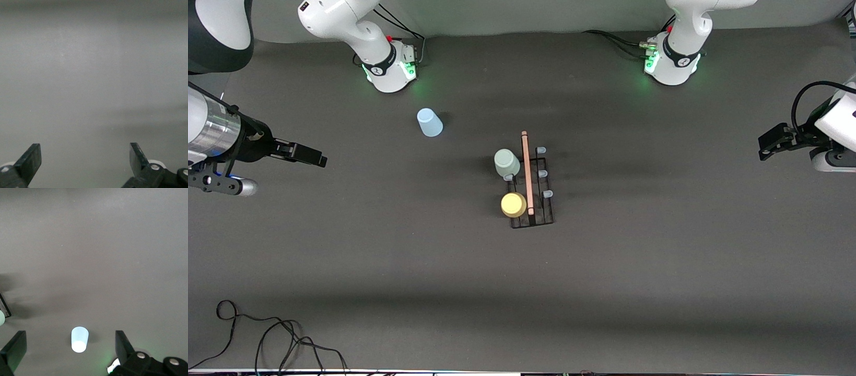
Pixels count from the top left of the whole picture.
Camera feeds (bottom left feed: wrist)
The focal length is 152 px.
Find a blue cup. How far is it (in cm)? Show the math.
Pixel: (80, 339)
Opposite edges: (79, 326), (79, 352)
Size in the image = 352 - 326 = 26 px
Actual size ≈ 10.7 cm
Distance from the camera = focal length · actual size / size in the image = 152 · 10.7 / 26 = 62.6 cm
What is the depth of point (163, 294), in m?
0.593
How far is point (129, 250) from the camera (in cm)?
54.4
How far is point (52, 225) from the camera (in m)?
0.529
